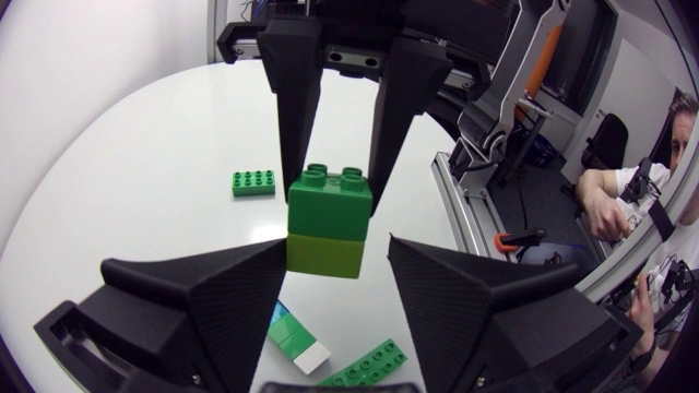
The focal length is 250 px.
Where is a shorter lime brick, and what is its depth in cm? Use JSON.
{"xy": [319, 255], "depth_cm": 9.6}
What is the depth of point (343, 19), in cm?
10.7
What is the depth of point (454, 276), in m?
0.052
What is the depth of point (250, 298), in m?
0.066
